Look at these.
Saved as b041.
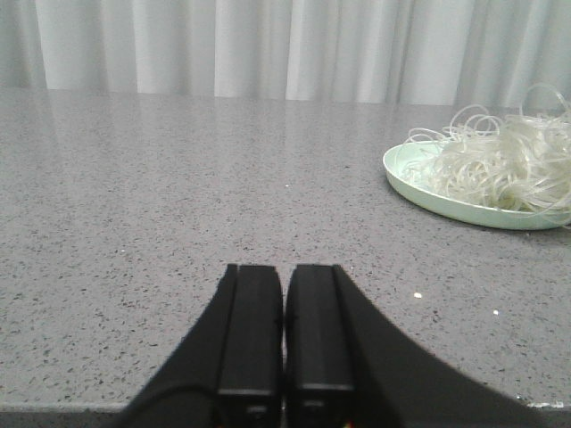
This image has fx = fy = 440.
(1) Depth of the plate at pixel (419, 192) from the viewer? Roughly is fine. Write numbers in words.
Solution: fourteen inches
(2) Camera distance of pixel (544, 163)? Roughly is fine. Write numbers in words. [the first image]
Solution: thirteen inches
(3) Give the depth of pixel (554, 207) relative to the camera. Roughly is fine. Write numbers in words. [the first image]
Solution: thirteen inches
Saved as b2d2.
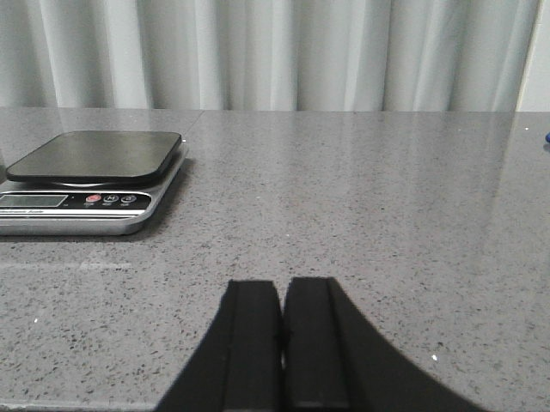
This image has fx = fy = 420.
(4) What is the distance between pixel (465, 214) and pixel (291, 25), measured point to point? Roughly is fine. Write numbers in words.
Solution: nineteen inches
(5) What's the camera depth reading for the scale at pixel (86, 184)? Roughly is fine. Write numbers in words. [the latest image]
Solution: fifteen inches
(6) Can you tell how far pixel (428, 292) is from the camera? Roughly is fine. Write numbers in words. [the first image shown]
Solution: eleven inches
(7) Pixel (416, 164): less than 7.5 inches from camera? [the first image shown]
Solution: no
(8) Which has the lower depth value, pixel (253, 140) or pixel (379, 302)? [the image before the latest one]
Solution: pixel (379, 302)
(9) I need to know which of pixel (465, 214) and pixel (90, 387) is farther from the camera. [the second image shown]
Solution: pixel (465, 214)
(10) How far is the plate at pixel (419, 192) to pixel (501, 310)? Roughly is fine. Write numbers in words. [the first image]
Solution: five inches
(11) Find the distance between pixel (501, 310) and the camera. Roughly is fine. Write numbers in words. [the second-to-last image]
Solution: ten inches
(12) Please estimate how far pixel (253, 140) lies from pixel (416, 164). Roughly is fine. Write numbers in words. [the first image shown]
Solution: nine inches
